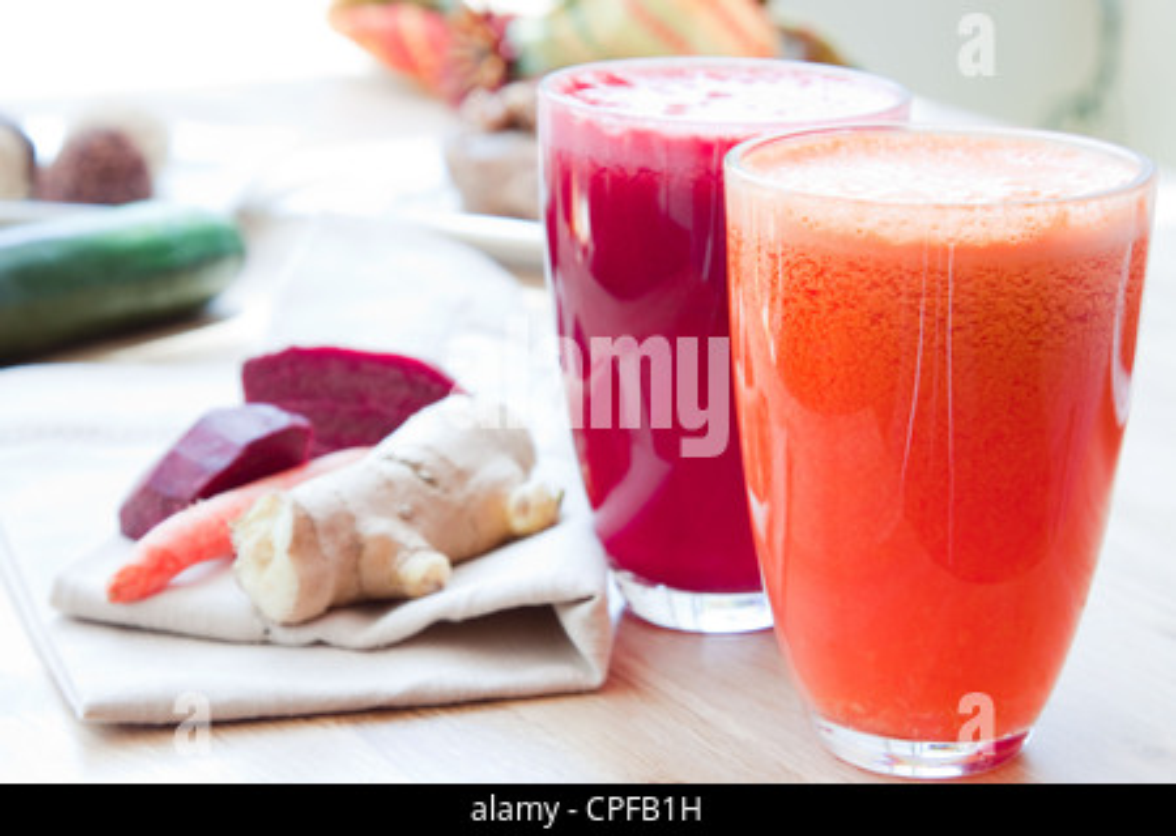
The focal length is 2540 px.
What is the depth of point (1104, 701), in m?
0.552
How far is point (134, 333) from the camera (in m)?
0.817
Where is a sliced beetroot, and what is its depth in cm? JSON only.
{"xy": [346, 390], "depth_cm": 63.8}
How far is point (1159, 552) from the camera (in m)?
0.623
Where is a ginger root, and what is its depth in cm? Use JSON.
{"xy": [393, 515], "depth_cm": 58.0}
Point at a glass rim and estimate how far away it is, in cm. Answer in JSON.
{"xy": [944, 129], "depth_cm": 54.3}
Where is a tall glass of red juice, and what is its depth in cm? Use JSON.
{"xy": [931, 419], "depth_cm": 49.9}
